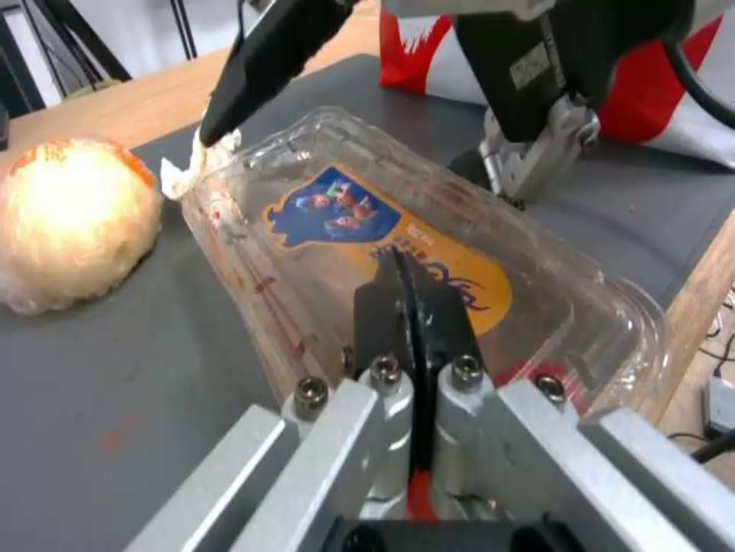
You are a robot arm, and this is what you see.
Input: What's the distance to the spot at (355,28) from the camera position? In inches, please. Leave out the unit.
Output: 23
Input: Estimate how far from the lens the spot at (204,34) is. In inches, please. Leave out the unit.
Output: 102
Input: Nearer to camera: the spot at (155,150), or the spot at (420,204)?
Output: spot at (420,204)
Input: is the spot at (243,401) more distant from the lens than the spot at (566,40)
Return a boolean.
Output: true
